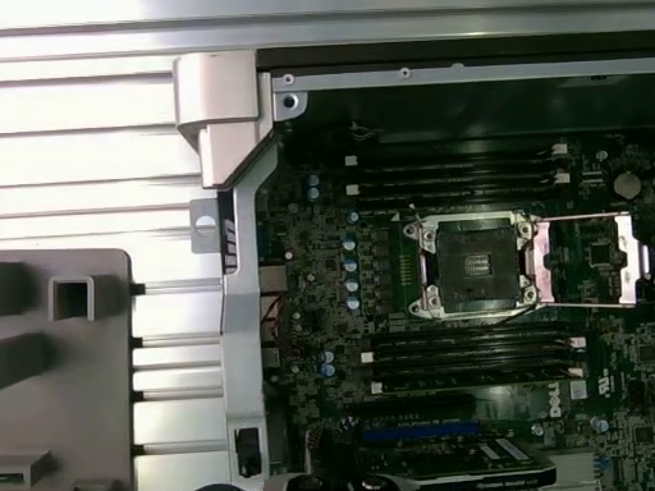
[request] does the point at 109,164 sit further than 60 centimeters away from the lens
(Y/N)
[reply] N
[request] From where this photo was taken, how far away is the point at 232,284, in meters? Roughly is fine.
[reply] 0.22 meters
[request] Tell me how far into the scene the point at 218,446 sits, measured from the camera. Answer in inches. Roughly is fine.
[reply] 15 inches
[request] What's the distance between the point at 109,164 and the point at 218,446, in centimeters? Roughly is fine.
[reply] 23 centimeters
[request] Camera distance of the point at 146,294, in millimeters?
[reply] 371 millimeters
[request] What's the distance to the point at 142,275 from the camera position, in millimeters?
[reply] 371 millimeters
